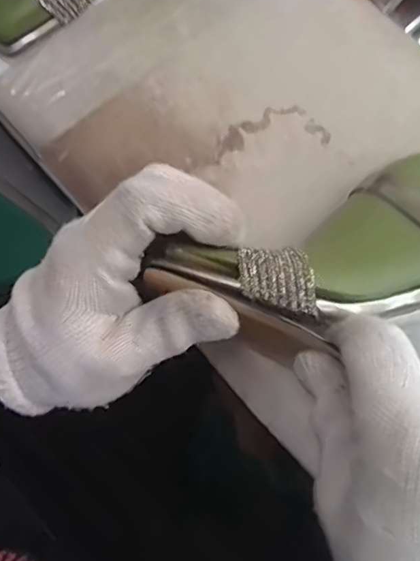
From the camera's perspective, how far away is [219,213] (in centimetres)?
22.7

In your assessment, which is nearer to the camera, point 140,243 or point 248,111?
point 140,243

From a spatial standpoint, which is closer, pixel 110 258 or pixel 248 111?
pixel 110 258

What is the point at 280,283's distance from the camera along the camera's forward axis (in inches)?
8.95

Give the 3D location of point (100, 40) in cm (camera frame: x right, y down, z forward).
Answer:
(-7.7, -16.8, 33.9)

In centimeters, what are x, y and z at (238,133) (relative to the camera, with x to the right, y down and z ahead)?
(1.9, -9.8, 32.5)

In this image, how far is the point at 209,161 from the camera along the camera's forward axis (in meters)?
0.32

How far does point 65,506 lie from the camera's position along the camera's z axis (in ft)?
1.67

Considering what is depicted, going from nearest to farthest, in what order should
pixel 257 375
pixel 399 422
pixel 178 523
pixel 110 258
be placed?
1. pixel 399 422
2. pixel 110 258
3. pixel 257 375
4. pixel 178 523

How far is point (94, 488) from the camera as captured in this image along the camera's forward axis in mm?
516

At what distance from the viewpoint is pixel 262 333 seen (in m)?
0.31

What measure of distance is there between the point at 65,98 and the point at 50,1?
6.8 centimetres

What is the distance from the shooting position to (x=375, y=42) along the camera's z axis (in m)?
0.33

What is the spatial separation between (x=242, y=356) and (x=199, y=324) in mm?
88

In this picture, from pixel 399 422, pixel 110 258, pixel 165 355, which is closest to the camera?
pixel 399 422

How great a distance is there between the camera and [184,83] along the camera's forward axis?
0.33 meters

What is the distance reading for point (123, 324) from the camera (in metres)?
0.25

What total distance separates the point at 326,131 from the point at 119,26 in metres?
0.16

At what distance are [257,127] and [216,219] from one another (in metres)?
0.13

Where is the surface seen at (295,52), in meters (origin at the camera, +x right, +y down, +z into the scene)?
(0.059, -0.158, 0.331)

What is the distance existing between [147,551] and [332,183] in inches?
15.24

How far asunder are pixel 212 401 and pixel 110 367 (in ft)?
1.00

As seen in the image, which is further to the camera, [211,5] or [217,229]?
[211,5]
